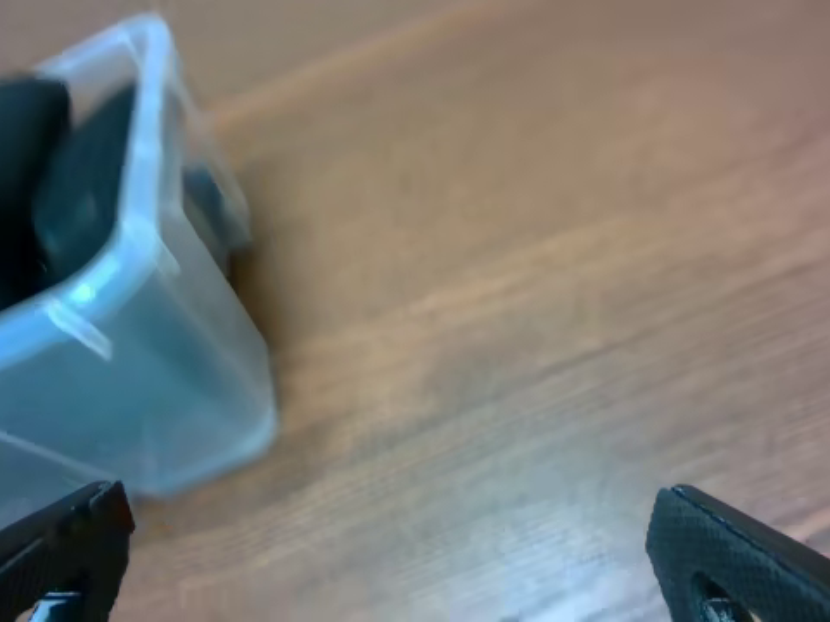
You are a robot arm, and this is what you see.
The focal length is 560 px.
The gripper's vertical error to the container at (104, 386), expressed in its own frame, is 0.048 m down.
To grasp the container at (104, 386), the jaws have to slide left.
